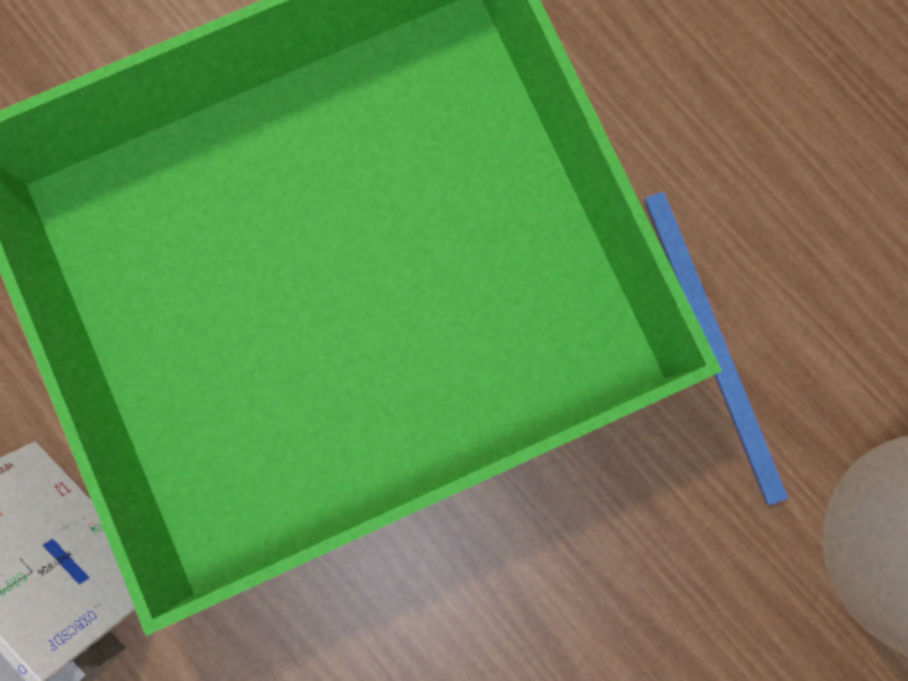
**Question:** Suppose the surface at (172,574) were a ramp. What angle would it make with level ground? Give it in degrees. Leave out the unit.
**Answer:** 90

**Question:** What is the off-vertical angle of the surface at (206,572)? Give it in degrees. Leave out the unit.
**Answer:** 90

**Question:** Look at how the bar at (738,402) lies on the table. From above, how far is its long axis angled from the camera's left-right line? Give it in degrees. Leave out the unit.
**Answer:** 70

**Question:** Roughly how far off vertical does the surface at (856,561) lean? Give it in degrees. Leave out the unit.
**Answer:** 4

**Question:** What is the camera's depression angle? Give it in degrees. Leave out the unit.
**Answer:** 83

